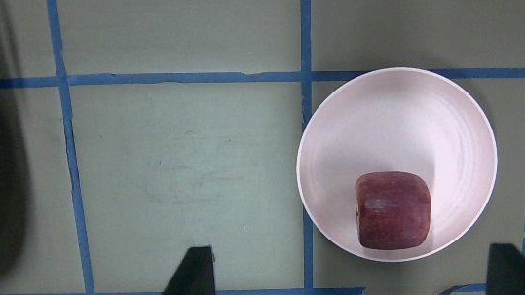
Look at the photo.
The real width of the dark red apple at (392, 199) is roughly 6cm.
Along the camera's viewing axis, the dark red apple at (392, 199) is 40cm out.
